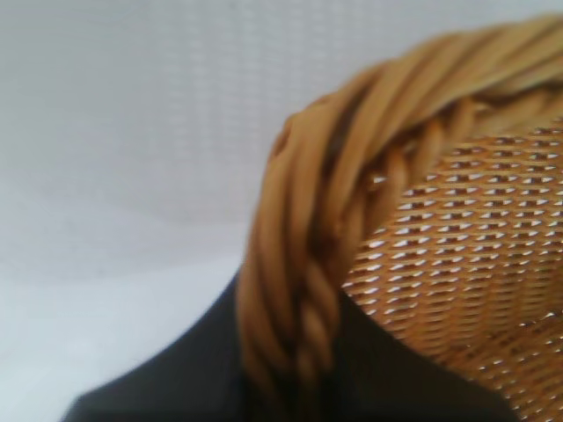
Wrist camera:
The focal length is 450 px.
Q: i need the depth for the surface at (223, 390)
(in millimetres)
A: 60
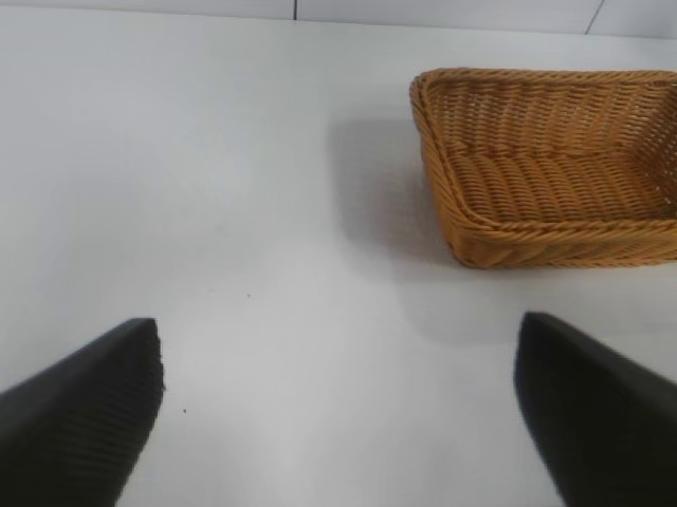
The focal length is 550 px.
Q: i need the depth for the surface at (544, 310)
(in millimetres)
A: 447
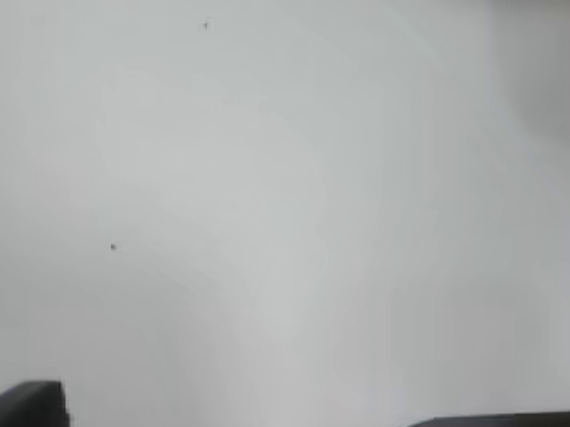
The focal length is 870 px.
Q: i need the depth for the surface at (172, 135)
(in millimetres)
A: 351
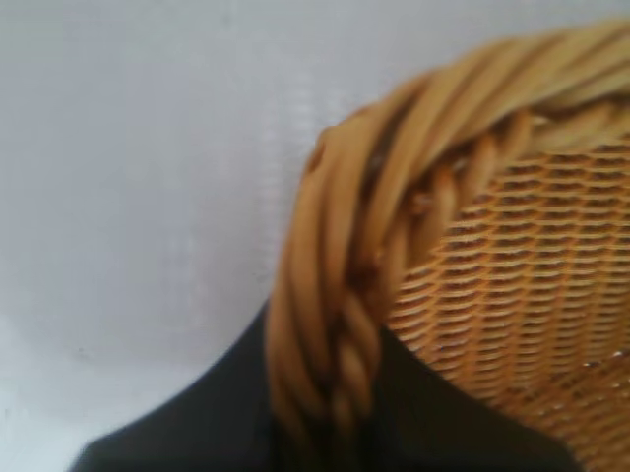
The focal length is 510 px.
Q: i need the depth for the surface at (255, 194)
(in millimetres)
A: 180
